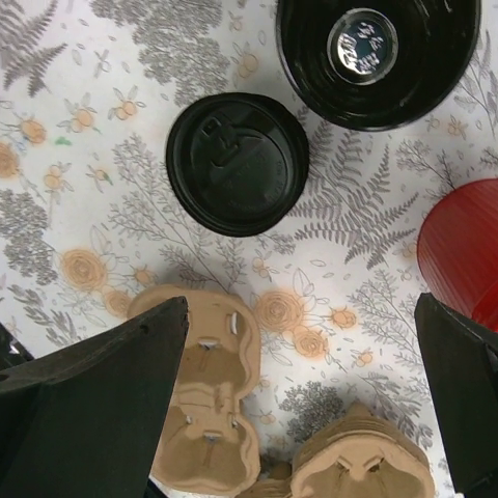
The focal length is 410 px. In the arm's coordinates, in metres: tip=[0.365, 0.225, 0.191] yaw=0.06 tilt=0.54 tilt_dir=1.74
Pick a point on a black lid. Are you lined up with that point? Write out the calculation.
Black lid: pixel (237, 145)
Going straight down, the gripper lands at: (319, 204)
Error right in the picture ≈ -0.053 m
Error up in the picture ≈ 0.046 m
Picture right, in the arm's axes = (cos(yaw), sin(yaw)) = (cos(0.06), sin(0.06)) = (0.998, 0.060)
Picture up, in the arm's axes = (-sin(yaw), cos(yaw)) = (-0.060, 0.998)
Move = error right × picture right + error up × picture up = -0.053 × (0.998, 0.060) + 0.046 × (-0.060, 0.998) = (-0.056, 0.043) m
Target = tip + move = (0.365, 0.225) + (-0.056, 0.043) = (0.309, 0.268) m
Distance to move = √((-0.056)² + 0.043²) = 0.071 m
Lined up (within 0.02 m)? 0.071 ≥ 0.02, so no
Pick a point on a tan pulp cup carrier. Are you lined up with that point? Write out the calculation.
Tan pulp cup carrier: pixel (359, 457)
Going straight down, the gripper lands at: (319, 204)
Error right in the picture ≈ 0.040 m
Error up in the picture ≈ -0.234 m
Picture right, in the arm's axes = (cos(yaw), sin(yaw)) = (cos(0.06), sin(0.06)) = (0.998, 0.060)
Picture up, in the arm's axes = (-sin(yaw), cos(yaw)) = (-0.060, 0.998)
Move = error right × picture right + error up × picture up = 0.040 × (0.998, 0.060) + (-0.234) × (-0.060, 0.998) = (0.054, -0.231) m
Target = tip + move = (0.365, 0.225) + (0.054, -0.231) = (0.419, -0.006) m
Distance to move = √(0.054² + (-0.231)²) = 0.237 m
Lined up (within 0.02 m)? 0.237 ≥ 0.02, so no
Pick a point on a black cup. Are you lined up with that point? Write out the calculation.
Black cup: pixel (372, 64)
Going straight down, the gripper lands at: (319, 204)
Error right in the picture ≈ 0.034 m
Error up in the picture ≈ 0.097 m
Picture right, in the arm's axes = (cos(yaw), sin(yaw)) = (cos(0.06), sin(0.06)) = (0.998, 0.060)
Picture up, in the arm's axes = (-sin(yaw), cos(yaw)) = (-0.060, 0.998)
Move = error right × picture right + error up × picture up = 0.034 × (0.998, 0.060) + 0.097 × (-0.060, 0.998) = (0.028, 0.099) m
Target = tip + move = (0.365, 0.225) + (0.028, 0.099) = (0.393, 0.324) m
Distance to move = √(0.028² + 0.099²) = 0.103 m
Lined up (within 0.02 m)? 0.103 ≥ 0.02, so no
